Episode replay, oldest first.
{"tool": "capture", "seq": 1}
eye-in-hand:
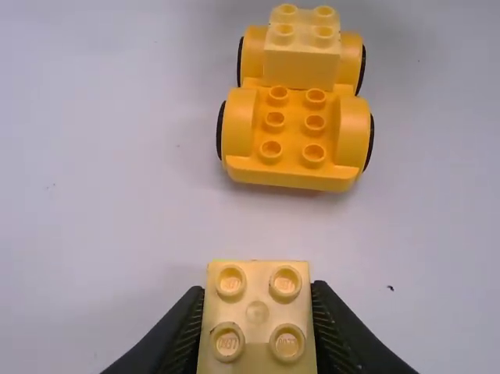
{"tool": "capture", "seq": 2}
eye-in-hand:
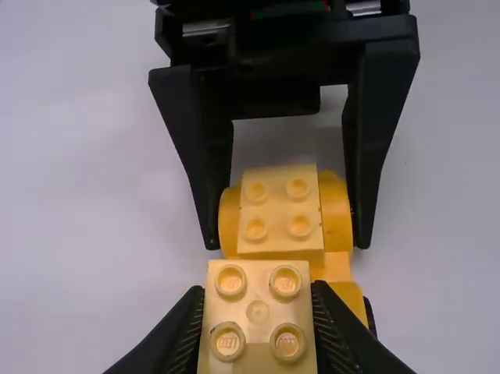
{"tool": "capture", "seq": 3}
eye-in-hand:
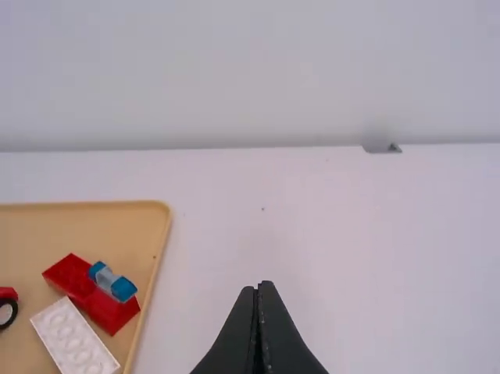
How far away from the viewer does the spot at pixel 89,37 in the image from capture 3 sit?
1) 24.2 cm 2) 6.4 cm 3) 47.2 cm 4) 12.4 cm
3
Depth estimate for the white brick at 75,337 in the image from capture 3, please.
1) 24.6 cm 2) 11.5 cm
1
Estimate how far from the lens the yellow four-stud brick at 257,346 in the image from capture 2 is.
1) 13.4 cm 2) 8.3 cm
2
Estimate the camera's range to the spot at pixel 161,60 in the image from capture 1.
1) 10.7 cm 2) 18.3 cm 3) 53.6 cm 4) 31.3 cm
2
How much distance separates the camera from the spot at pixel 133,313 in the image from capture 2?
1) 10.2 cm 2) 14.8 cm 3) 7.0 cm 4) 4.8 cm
2
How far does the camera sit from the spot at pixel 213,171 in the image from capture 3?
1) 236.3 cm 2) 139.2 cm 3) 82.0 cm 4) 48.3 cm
4
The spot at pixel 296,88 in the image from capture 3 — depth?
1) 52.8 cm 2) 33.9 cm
1
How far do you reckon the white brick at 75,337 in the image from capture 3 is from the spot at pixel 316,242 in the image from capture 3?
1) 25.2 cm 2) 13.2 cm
1
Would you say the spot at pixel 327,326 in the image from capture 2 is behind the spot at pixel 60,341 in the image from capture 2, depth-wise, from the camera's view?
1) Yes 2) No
2
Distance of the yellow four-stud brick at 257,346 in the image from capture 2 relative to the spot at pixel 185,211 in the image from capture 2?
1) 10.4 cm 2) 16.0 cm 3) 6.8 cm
1
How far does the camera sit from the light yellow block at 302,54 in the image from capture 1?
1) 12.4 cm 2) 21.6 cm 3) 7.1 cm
1
